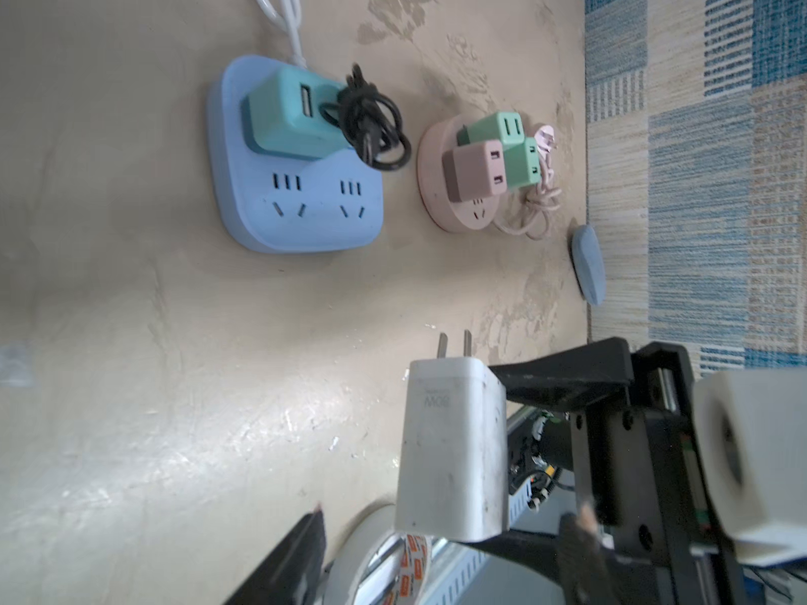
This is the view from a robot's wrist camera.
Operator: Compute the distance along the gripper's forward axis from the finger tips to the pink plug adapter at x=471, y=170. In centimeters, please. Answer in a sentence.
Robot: The pink plug adapter at x=471, y=170 lies ahead of the gripper tips, along the gripper axis, by 26.2 centimeters.
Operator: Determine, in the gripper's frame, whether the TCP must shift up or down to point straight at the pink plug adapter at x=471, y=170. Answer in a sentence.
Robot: For pointing at the pink plug adapter at x=471, y=170, the required vertical shift in the gripper's own frame is up.
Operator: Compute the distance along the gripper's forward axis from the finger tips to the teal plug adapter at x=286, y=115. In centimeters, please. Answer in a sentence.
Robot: The teal plug adapter at x=286, y=115 lies ahead of the gripper tips, along the gripper axis, by 11.3 centimeters.
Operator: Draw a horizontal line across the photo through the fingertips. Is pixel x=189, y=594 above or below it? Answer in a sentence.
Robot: In the photo, pixel x=189, y=594 is below the fingertips.
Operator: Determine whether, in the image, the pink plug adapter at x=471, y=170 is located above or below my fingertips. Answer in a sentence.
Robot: The pink plug adapter at x=471, y=170 appears above the fingertips in the image.
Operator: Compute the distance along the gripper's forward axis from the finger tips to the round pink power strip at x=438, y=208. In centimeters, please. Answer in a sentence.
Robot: The round pink power strip at x=438, y=208 lies ahead of the gripper tips, along the gripper axis, by 25.4 centimeters.
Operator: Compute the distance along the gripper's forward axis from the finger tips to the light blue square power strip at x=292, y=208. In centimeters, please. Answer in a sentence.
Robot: The light blue square power strip at x=292, y=208 lies ahead of the gripper tips, along the gripper axis, by 13.5 centimeters.
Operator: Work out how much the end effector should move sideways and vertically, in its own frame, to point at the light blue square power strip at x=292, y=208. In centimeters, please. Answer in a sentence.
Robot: The in-plane displacement from the gripper axis to the light blue square power strip at x=292, y=208 amounts to 8.9 centimeters to the left and 4.0 centimeters up.
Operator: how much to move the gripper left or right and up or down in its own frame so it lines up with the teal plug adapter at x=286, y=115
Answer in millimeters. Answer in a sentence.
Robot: Aligning the claw with the teal plug adapter at x=286, y=115 in the end effector's frame takes 74 millimeters to the left and 86 millimeters up.
